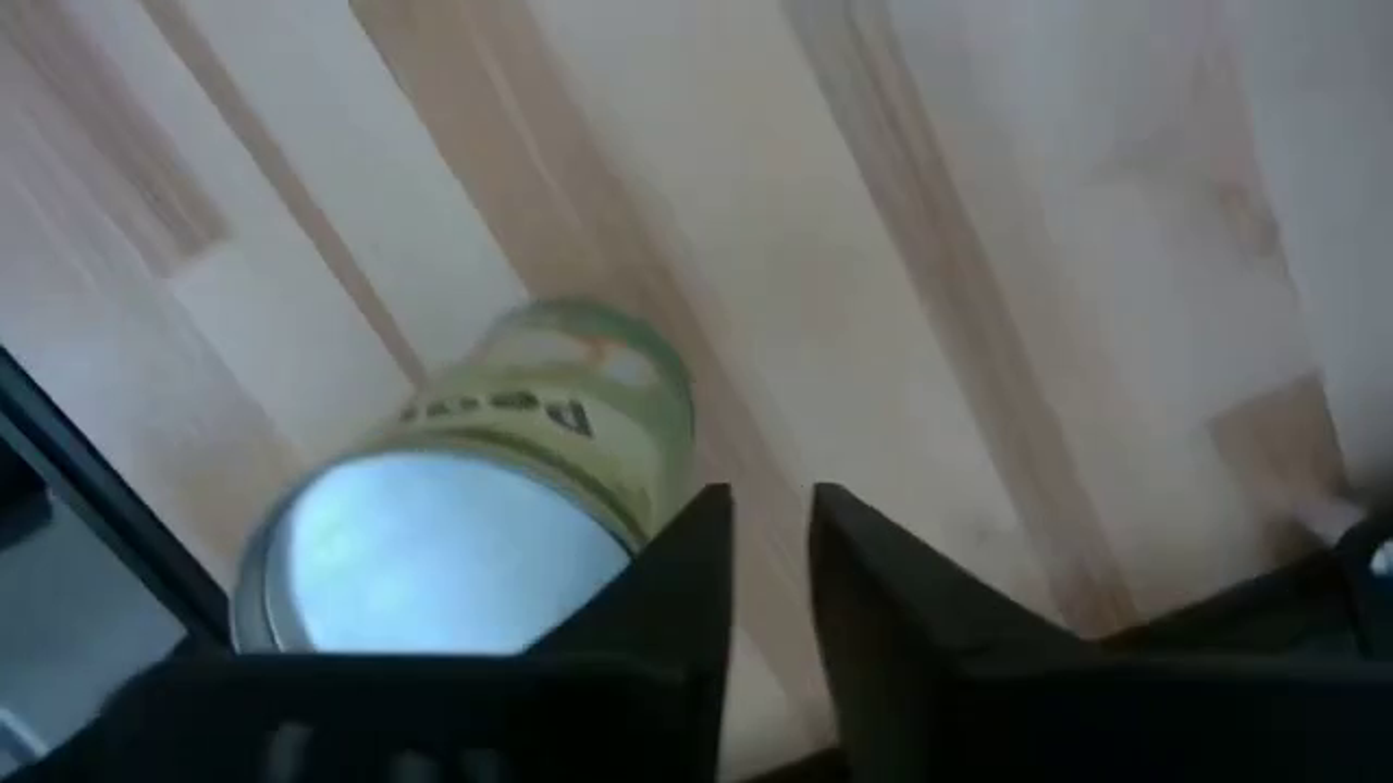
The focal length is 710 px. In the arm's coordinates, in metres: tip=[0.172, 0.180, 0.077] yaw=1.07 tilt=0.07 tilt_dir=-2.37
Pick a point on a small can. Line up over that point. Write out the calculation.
Small can: pixel (442, 544)
Where the gripper would land: (768, 359)
Offset right in the image ≈ -0.047 m
Offset up in the image ≈ -0.001 m
Image right, in the arm's axes = (cos(yaw), sin(yaw)) = (cos(1.07), sin(1.07)) = (0.480, 0.877)
Image up, in the arm's axes = (-sin(yaw), cos(yaw)) = (-0.877, 0.480)
Move = offset right × image right + offset up × image up = -0.047 × (0.480, 0.877) + (-0.001) × (-0.877, 0.480) = (-0.022, -0.042) m
New position = tip + move = (0.172, 0.180) + (-0.022, -0.042) = (0.150, 0.138) m
Distance to move = √((-0.022)² + (-0.042)²) = 0.047 m
Already lined up (within 0.02 m)? 0.047 ≥ 0.02, so no
